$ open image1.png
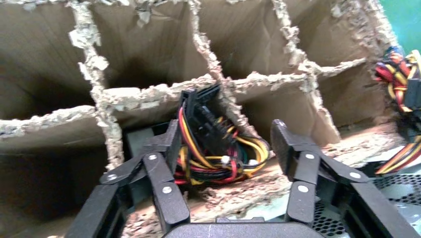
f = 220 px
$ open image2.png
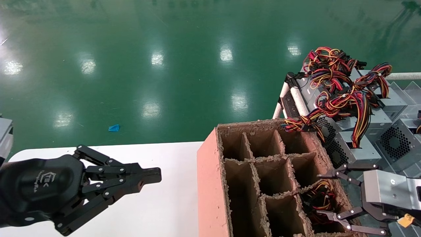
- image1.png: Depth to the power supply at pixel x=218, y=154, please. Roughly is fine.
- approx. 167 mm
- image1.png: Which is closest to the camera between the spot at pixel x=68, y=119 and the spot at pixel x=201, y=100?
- the spot at pixel x=68, y=119
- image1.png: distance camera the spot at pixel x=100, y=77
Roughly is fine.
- approx. 152 mm
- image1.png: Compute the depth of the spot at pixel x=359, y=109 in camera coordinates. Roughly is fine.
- approx. 255 mm
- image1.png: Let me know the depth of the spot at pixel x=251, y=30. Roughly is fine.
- approx. 258 mm
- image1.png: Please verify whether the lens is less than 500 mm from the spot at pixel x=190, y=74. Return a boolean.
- true
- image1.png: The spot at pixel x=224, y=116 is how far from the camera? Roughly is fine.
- approx. 173 mm
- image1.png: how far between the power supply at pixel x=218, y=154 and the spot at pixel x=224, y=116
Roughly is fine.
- approx. 30 mm
